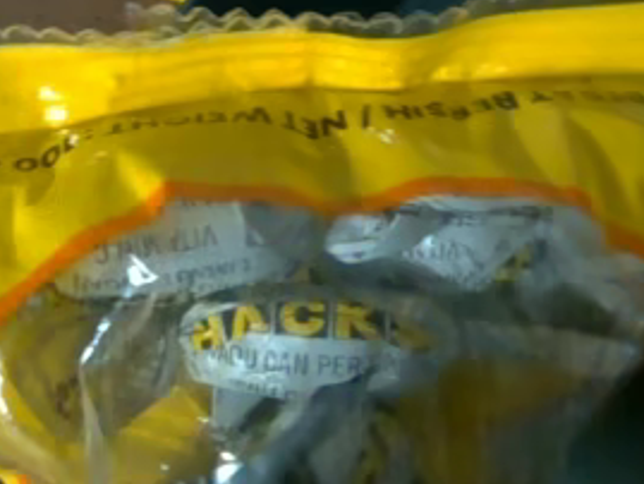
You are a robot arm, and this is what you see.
**Are the camera and the surface at (391, 65) separated by more than 100 millimetres?**
no

**From this vantage point, how far off is the surface at (618, 226)? Reply in plain English.**
The distance from the camera to the surface at (618, 226) is 83 millimetres.

**how far away is the surface at (590, 180) from the camera in this shot
Reply in plain English.**
The surface at (590, 180) sits 80 millimetres from the camera.

**Need depth of the surface at (508, 274) from the camera. Reply in plain English.**
The depth of the surface at (508, 274) is 81 millimetres.

**How far from the camera would you say the surface at (257, 382) is? Reply in plain English.**
From where the picture was taken, the surface at (257, 382) is about 75 millimetres away.

**Does the surface at (116, 377) lie beyond 60 millimetres of the camera?**
yes

**Depth to the surface at (329, 372), please. Reply in plain English.**
In this image, the depth of the surface at (329, 372) is roughly 76 millimetres.

